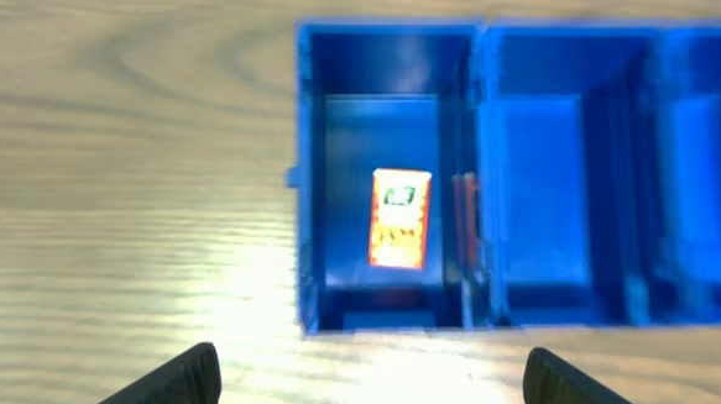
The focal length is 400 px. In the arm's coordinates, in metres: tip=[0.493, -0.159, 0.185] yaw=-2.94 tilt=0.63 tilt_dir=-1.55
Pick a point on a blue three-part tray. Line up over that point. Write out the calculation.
Blue three-part tray: pixel (583, 127)
Spot straight below the gripper: (347, 316)
Gap right in the picture ≈ 0.173 m
Gap up in the picture ≈ 0.140 m
Picture right, in the arm's axes = (cos(yaw), sin(yaw)) = (cos(-2.94), sin(-2.94)) = (-0.980, -0.200)
Picture up, in the arm's axes = (-sin(yaw), cos(yaw)) = (0.200, -0.980)
Move = gap right × picture right + gap up × picture up = 0.173 × (-0.980, -0.200) + 0.140 × (0.200, -0.980) = (-0.142, -0.172) m
Goal = tip + move = (0.493, -0.159) + (-0.142, -0.172) = (0.351, -0.331) m
Length of the move = √((-0.142)² + (-0.172)²) = 0.223 m
Lined up before moving (within 0.02 m)? 0.223 ≥ 0.02, so no
